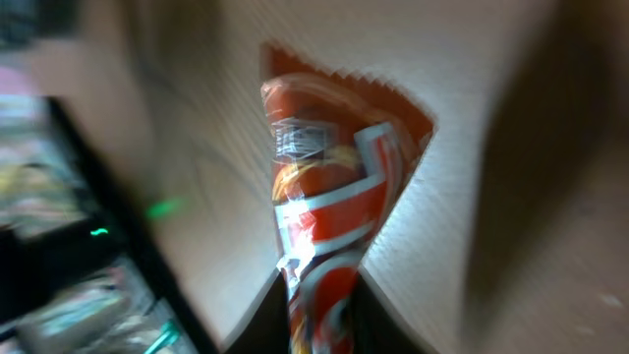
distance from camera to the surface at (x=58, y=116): 41 centimeters
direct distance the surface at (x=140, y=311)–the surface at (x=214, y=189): 22 centimeters
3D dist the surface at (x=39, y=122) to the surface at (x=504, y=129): 54 centimeters
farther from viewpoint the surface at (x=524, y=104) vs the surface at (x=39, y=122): the surface at (x=39, y=122)
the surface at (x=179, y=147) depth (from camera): 28 centimeters
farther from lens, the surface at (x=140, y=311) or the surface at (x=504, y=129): the surface at (x=140, y=311)
